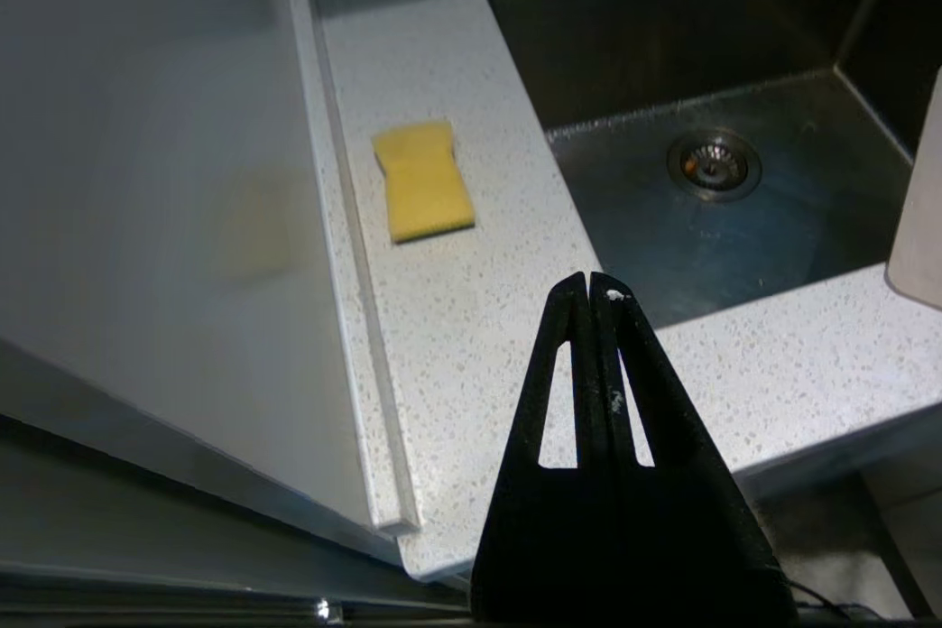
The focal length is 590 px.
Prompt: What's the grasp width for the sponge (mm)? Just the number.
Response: 52

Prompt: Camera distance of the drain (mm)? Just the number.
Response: 723

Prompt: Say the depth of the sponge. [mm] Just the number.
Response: 405

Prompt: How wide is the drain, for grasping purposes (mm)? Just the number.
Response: 114

